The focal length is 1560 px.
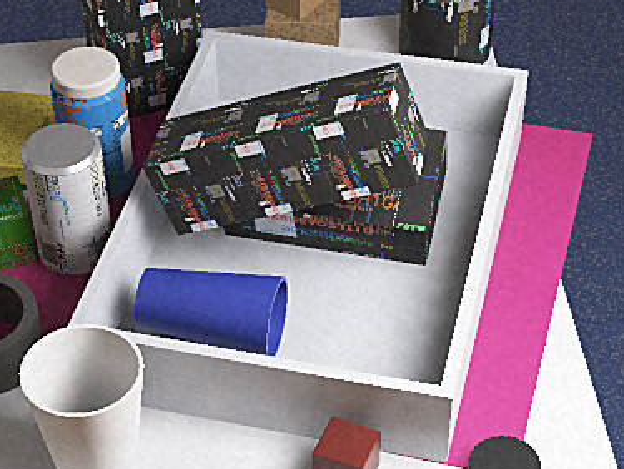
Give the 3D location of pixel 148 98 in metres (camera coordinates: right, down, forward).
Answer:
(-0.156, -0.130, 1.490)

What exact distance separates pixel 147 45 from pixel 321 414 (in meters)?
0.440

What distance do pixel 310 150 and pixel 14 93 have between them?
39.1 cm

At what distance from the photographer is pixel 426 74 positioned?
143.8cm

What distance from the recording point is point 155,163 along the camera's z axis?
1256 mm

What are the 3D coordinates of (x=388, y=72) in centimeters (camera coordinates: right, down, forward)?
(5.9, -12.6, 123.0)

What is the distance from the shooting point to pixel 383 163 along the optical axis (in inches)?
47.86

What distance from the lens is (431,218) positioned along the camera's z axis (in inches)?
52.25

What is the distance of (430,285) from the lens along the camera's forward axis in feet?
4.350

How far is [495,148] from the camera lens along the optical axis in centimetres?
145.5

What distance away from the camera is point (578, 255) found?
2387 mm

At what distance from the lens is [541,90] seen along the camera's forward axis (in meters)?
2.681

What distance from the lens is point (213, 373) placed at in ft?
3.880

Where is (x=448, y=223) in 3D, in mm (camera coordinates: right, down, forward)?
(120, -9, 1382)
